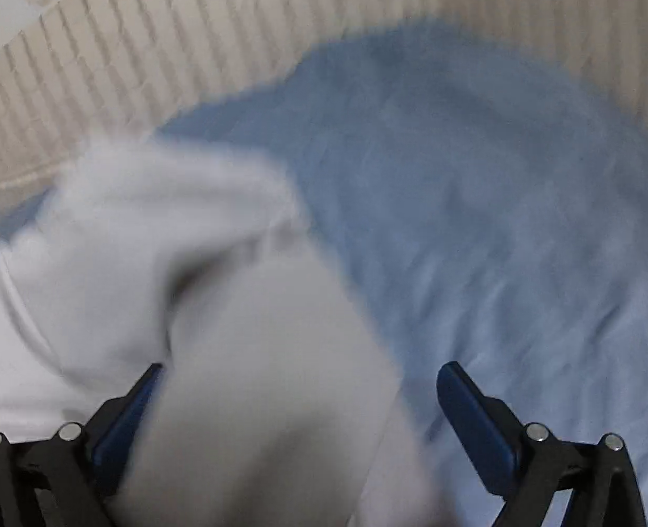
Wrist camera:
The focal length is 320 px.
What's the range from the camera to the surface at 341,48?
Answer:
74.6 centimeters
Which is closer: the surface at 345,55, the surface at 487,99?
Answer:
The surface at 487,99
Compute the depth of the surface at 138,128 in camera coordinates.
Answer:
78.9 centimeters
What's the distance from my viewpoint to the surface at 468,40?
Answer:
61.2 centimeters
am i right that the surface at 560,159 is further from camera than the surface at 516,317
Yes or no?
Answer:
Yes
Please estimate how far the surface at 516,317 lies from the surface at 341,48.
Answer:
83.8 centimeters
